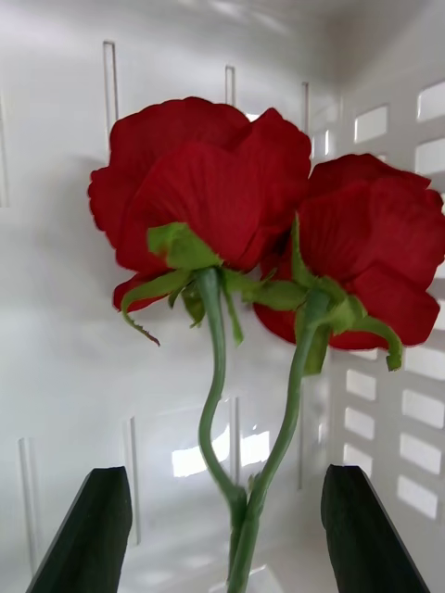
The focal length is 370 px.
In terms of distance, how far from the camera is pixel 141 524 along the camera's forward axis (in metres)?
0.20

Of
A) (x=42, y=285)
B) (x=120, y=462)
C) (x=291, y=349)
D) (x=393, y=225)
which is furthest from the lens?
(x=291, y=349)

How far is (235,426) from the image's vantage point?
21.5cm

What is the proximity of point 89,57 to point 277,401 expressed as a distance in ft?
0.67

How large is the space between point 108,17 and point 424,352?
218 millimetres

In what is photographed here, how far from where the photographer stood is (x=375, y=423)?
218mm

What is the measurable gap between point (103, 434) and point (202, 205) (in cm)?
12.9

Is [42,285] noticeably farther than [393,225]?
Yes

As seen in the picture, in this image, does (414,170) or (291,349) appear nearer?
(414,170)

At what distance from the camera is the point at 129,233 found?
0.12 m

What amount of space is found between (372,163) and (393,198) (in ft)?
0.07

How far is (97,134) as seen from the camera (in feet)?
0.54

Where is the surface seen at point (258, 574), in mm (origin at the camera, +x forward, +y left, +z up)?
(220, -25, -169)

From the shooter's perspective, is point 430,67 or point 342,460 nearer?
point 430,67

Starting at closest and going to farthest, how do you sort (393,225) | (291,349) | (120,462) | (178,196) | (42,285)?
1. (178,196)
2. (393,225)
3. (42,285)
4. (120,462)
5. (291,349)

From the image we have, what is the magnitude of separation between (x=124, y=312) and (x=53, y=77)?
0.11 metres

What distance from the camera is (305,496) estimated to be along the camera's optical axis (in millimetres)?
239

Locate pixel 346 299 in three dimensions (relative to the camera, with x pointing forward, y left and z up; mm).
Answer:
(137, -48, -1)

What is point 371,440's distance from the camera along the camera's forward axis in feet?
0.73

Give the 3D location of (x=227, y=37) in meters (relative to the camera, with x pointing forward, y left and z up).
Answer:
(0.184, -0.005, 0.133)

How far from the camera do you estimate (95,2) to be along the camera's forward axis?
15.8 centimetres

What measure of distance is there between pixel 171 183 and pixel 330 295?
0.237 ft

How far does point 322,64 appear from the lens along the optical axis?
0.21 meters
